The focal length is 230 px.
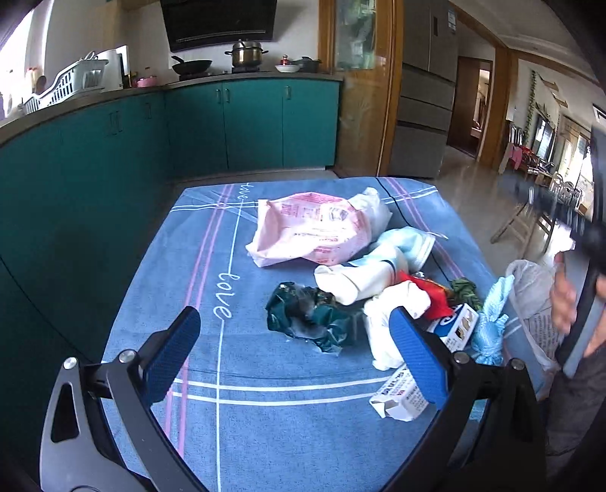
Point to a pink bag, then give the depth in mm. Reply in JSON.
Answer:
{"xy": [311, 231], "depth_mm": 262}

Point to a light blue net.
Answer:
(490,325)

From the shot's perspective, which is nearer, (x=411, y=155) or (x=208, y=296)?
(x=208, y=296)

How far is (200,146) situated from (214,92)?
16.33 inches

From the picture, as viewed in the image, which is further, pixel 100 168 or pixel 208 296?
pixel 100 168

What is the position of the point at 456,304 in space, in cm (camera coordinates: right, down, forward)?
(17.5, 6.6, 19.9)

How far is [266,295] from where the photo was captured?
25.2 cm

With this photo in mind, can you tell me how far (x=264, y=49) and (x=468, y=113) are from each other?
421.3 cm

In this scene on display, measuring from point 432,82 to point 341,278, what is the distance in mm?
2074

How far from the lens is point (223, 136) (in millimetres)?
1516

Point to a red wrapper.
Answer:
(432, 293)

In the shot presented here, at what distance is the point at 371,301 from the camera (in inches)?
7.81

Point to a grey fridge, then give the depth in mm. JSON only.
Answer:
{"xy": [428, 94], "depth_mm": 1389}

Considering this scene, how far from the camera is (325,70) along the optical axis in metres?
1.613

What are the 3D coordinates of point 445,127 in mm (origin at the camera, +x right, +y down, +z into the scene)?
(1388, -1061, 1592)

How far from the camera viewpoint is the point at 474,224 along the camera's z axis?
1.355m

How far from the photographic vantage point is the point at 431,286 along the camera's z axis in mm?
205

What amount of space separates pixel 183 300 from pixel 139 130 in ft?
3.851

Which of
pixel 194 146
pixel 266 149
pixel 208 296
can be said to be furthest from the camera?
pixel 266 149

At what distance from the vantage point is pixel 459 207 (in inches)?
60.69

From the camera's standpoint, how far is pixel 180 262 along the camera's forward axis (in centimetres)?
28.9

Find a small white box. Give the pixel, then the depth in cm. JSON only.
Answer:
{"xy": [398, 394], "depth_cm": 13.5}

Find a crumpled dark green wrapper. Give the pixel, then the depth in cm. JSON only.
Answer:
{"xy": [306, 320], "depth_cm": 19.0}
